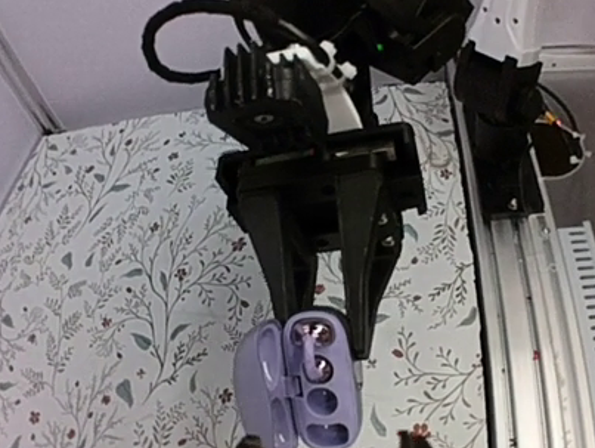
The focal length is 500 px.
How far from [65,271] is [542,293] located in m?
0.568

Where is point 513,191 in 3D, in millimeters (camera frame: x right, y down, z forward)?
(235, -34, 514)

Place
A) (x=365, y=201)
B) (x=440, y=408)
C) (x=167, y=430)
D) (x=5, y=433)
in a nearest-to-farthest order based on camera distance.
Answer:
(x=365, y=201) → (x=440, y=408) → (x=167, y=430) → (x=5, y=433)

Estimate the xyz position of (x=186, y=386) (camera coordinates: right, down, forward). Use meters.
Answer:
(-0.111, 0.162, 0.479)

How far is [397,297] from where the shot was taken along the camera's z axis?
48.4 cm

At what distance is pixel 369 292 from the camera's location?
0.231 m

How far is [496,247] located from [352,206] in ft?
1.062

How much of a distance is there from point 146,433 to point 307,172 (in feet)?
1.169

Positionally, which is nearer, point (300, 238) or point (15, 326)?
point (300, 238)

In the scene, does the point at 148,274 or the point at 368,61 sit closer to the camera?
the point at 368,61

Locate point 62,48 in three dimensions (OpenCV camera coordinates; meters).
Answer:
(-0.402, -0.291, 0.758)

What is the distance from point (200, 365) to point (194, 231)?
178 millimetres

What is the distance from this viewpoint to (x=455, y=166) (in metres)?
0.570

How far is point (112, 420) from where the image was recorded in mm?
471

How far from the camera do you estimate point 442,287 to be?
479 millimetres

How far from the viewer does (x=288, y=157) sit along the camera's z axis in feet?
0.784

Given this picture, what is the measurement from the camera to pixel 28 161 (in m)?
0.807

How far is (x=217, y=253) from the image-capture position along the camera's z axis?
1.883ft

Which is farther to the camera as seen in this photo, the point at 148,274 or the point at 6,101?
the point at 6,101

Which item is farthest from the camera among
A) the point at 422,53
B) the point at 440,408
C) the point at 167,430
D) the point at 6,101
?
the point at 6,101

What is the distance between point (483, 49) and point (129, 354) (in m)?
0.480

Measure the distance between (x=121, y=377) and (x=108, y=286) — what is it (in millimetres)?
127

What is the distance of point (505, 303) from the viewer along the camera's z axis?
1.475ft
